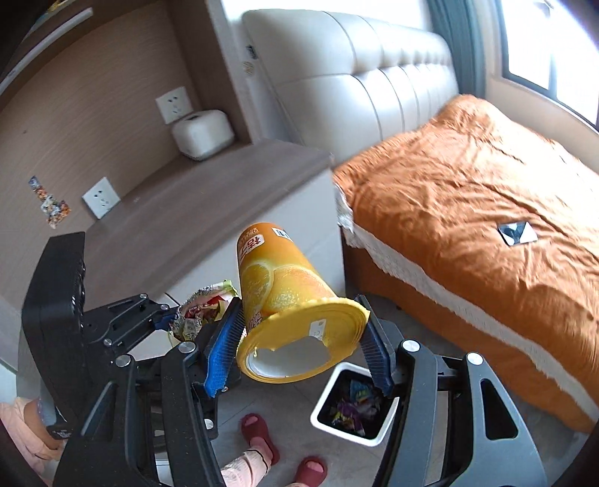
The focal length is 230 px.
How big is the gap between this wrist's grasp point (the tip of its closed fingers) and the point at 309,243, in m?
0.315

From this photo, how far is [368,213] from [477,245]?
0.336 meters

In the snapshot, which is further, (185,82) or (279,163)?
(185,82)

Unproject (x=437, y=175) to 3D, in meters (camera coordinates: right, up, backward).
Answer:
(0.484, 0.245, -0.675)

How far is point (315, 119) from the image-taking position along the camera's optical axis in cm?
59.3

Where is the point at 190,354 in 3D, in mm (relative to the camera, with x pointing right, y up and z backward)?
(-39, -39, -69)

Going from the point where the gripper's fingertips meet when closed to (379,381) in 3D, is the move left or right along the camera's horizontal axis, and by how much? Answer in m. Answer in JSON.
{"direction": "right", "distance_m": 0.028}

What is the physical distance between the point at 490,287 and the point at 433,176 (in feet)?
1.418

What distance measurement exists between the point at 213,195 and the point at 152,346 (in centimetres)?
26.1

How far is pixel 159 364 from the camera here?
66mm

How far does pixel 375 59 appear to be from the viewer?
0.613 metres

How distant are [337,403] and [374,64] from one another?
1.220 m

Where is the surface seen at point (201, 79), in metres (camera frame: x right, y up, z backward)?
(-0.240, 0.409, -0.421)

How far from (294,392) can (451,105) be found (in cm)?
179.9

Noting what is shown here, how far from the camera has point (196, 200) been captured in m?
0.348

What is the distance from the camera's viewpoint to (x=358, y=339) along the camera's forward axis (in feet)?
0.325

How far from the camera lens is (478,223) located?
52.1cm

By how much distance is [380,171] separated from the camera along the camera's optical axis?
728 mm

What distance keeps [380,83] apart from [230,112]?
0.604m

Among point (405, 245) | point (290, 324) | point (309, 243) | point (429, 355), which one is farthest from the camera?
point (405, 245)

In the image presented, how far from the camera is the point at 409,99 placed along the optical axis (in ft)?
2.561

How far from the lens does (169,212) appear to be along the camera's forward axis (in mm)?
347

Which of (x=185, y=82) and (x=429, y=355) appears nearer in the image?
(x=429, y=355)

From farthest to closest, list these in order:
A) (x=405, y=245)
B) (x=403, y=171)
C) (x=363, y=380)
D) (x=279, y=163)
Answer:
(x=403, y=171) → (x=363, y=380) → (x=405, y=245) → (x=279, y=163)

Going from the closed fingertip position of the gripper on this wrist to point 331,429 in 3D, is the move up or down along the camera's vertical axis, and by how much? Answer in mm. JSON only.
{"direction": "down", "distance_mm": 447}

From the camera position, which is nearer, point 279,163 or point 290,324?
point 290,324

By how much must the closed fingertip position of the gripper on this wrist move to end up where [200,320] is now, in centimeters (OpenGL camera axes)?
(-7.2, -1.7, -1.9)
